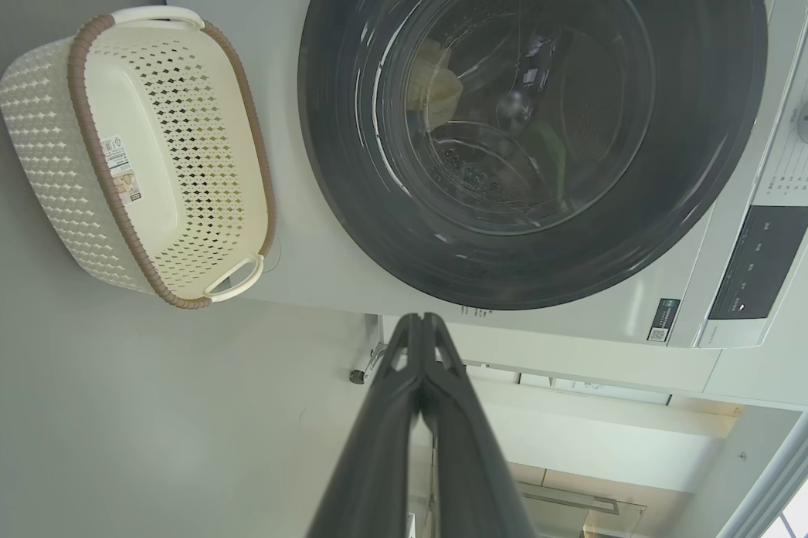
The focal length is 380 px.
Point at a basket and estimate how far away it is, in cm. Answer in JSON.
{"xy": [128, 106], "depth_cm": 43.4}
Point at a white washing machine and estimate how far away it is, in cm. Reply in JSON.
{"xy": [558, 160], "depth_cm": 44.0}
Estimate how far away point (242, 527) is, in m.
0.75
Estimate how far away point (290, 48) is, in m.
0.43
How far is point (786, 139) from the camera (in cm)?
36.8
